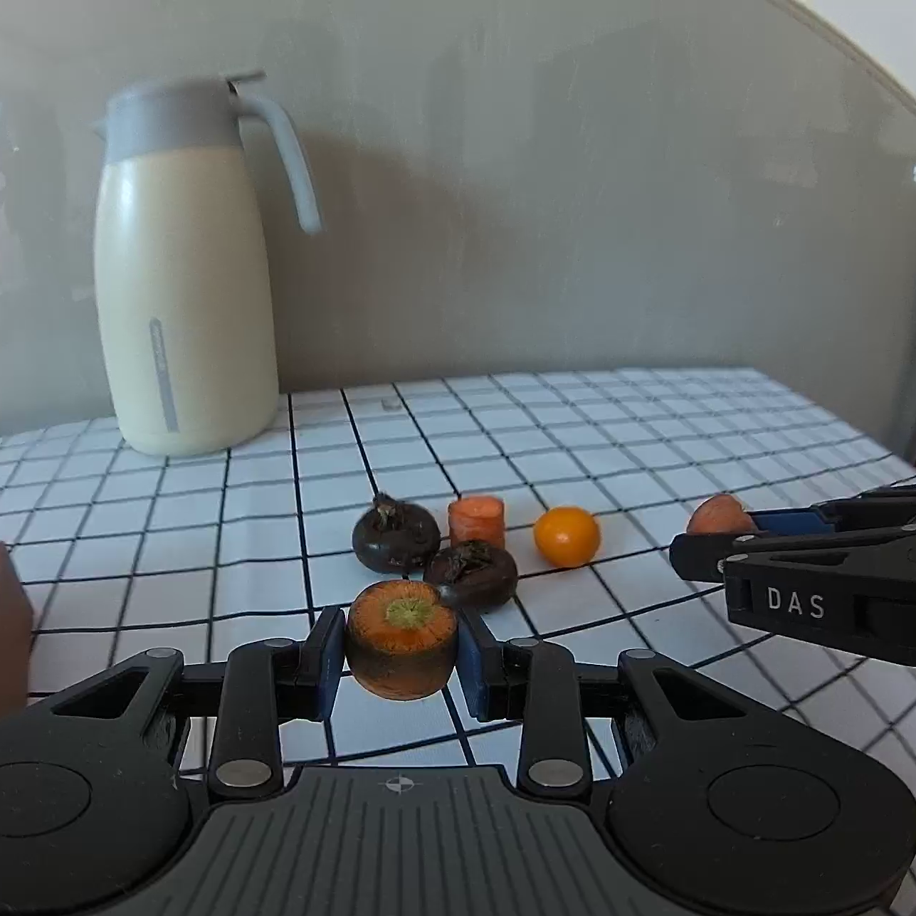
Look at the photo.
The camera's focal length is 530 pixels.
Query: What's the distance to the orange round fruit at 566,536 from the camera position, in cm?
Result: The camera is 25.6 cm from the orange round fruit at 566,536.
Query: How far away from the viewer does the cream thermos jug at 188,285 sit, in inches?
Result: The camera is 12.3 in from the cream thermos jug at 188,285.
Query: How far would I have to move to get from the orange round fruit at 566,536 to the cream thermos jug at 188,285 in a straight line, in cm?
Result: I'd say 27.7 cm.
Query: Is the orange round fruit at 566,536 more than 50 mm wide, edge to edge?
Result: no
